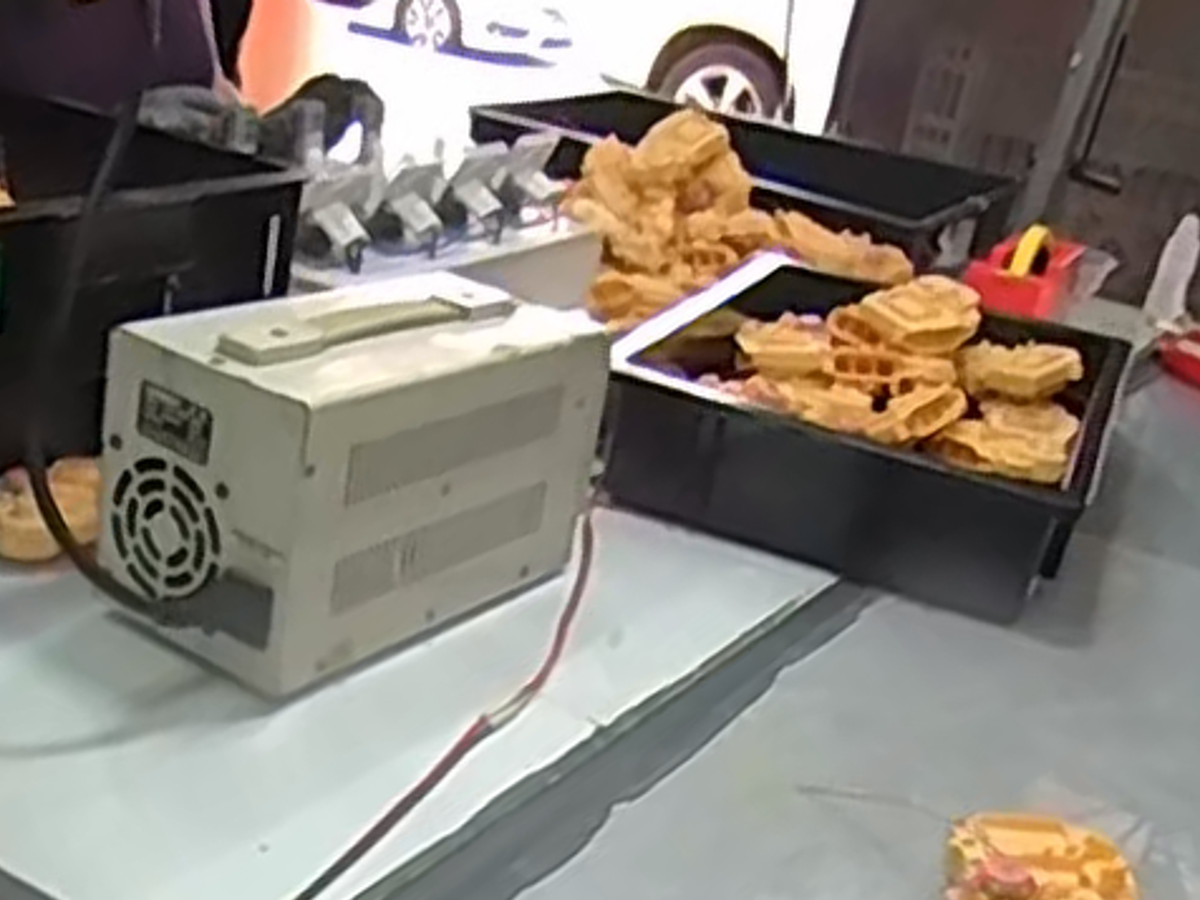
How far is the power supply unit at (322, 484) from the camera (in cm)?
83.7
